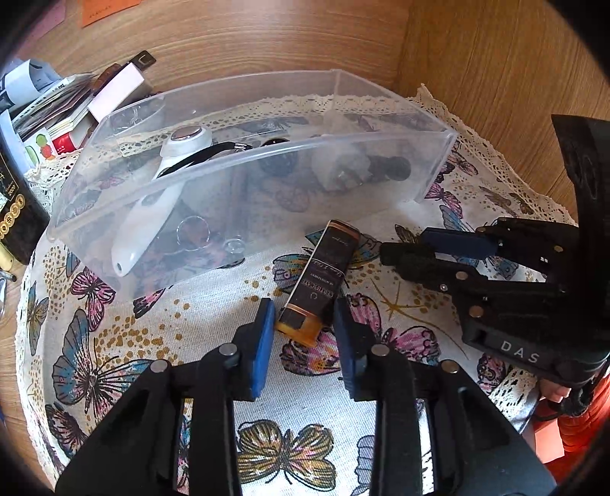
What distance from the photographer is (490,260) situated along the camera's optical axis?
0.523ft

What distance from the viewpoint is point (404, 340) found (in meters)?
0.119

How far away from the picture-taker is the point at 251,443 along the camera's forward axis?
8.0cm

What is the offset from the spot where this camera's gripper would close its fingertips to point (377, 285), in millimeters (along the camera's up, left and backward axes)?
(11, -44, -8)

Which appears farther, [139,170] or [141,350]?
[139,170]

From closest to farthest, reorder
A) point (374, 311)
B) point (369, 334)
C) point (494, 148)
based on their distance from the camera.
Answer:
point (369, 334) < point (374, 311) < point (494, 148)

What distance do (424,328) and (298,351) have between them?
0.077 m

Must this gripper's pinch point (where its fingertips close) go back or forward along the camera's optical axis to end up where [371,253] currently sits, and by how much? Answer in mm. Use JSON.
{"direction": "forward", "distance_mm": 22}

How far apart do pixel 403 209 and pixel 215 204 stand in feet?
0.496

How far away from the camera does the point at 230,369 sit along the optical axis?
68 millimetres

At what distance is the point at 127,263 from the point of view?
93 millimetres

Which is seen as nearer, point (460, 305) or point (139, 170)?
point (460, 305)

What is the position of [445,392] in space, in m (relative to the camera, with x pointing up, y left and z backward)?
(-0.045, -0.043, -0.051)

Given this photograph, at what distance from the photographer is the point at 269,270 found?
13.7cm

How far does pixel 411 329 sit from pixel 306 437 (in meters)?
0.085

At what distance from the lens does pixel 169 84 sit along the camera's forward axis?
226 mm

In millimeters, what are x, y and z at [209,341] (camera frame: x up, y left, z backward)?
(-50, 50, -108)

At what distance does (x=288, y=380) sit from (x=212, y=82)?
238 millimetres

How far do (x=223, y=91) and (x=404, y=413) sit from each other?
0.266 metres

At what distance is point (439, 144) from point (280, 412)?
195 millimetres

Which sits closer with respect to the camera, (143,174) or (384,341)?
(384,341)

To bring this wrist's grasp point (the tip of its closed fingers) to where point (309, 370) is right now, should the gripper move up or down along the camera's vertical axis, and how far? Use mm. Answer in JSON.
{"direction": "down", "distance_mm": 28}

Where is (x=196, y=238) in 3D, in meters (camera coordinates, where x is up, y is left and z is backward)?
(0.004, 0.054, -0.107)

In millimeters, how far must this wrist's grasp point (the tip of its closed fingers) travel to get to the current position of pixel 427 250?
95

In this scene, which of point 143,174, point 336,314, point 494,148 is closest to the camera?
point 336,314

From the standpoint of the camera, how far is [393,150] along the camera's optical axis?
12.4 cm

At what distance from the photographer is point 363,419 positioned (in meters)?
0.092
